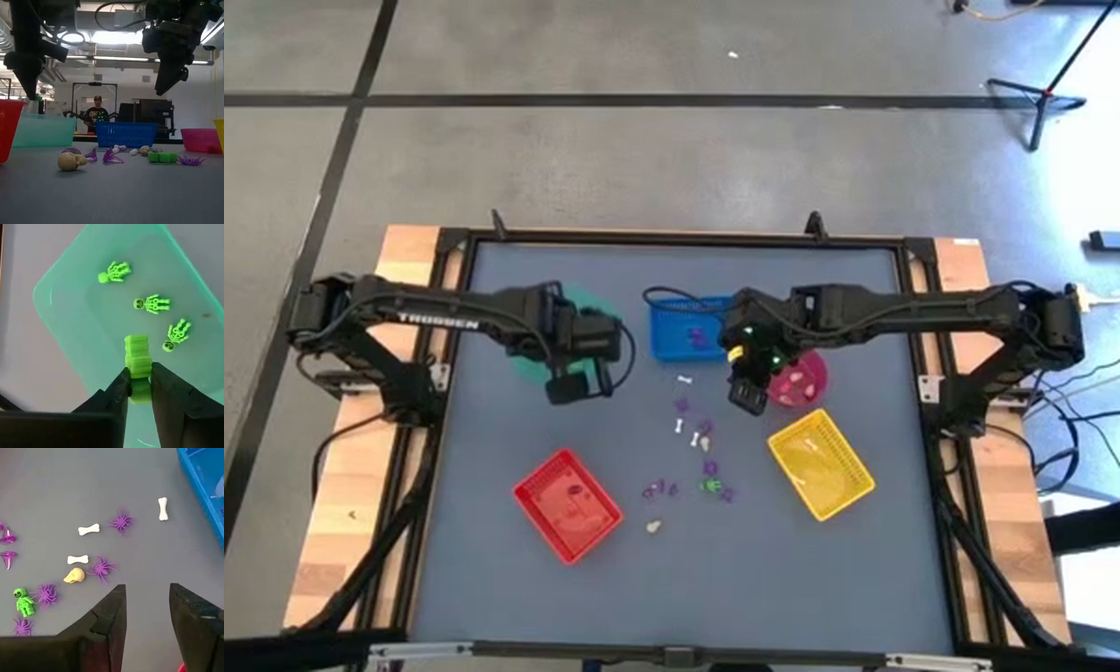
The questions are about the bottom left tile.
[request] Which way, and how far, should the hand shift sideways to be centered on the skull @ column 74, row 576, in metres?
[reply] left 0.071 metres
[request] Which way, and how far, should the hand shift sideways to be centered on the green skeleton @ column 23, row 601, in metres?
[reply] left 0.133 metres
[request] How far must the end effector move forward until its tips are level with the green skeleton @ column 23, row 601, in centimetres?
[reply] 11.1 centimetres
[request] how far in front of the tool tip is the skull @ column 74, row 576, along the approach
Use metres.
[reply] 0.112 metres
